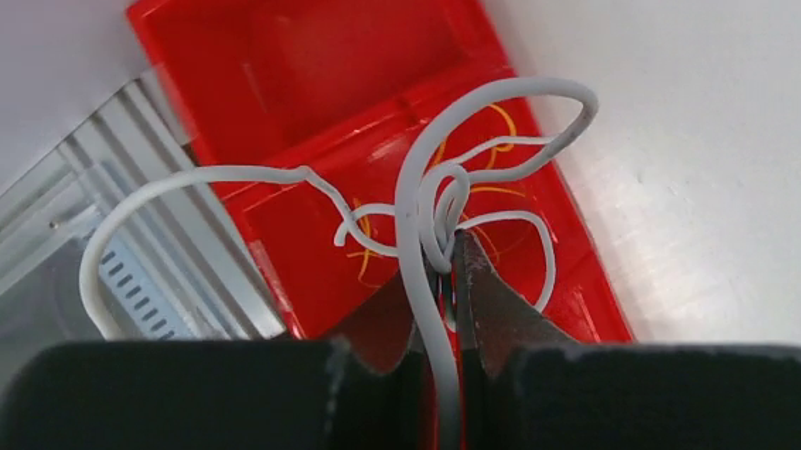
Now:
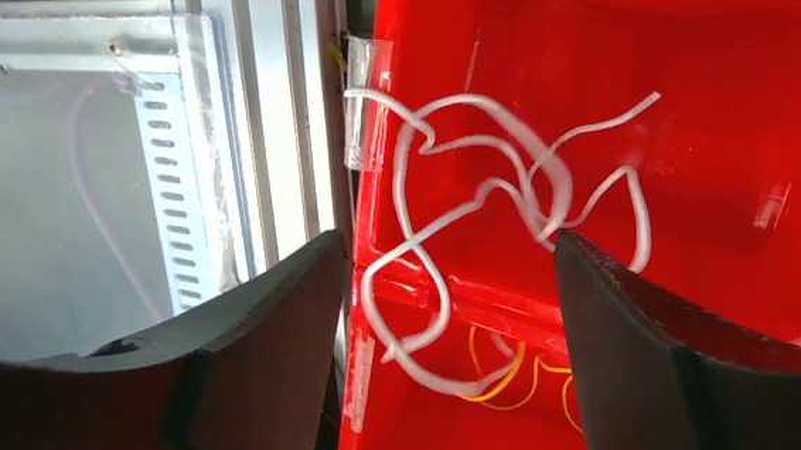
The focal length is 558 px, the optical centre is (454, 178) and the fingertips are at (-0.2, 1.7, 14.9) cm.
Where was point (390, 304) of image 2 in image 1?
[263, 206]
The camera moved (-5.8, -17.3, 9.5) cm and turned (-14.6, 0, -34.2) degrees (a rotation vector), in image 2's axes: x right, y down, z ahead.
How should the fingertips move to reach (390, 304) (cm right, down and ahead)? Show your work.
Same point in image 1: (263, 206)
Lens distortion: small
Without the rotation = (263, 206) rotated by (14.6, 0, 34.2) degrees = (315, -48)
Shift in y = -48 − 304 = -352 px
Pixels from centre = -48 − 178 = -226 px
Depth = (focal length × move down − pixels from centre × move ahead) / shift = (558 × (-17.3) − (-226) × 9.5) / (-352) = (-9653.4 − (-2147)) / (-352) = -7506.4 / (-352) = 21.3 cm
Right of the camera = (x − centre x) × depth / focal length = (390 − 454) × 21.3 / 558 = -2.4 cm
Down from the camera = (y − centre y) × depth / focal length = (304 − 178) × 21.3 / 558 = 4.8 cm
Offset = (right, down, depth) − fingertips = (-2.4, 4.8, 21.3) − (-0.2, 1.7, 14.9) = (-2.2, 3.1, 6.4) cm
Is that point where the fingertips would close? no
